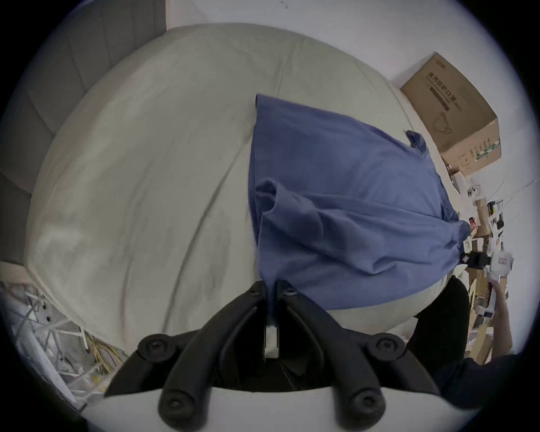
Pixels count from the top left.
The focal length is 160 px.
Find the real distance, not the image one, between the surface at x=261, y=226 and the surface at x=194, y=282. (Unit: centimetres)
8.2cm

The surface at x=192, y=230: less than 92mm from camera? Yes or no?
no

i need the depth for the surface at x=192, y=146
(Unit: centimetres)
16.1cm

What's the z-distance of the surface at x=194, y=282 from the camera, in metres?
0.128m

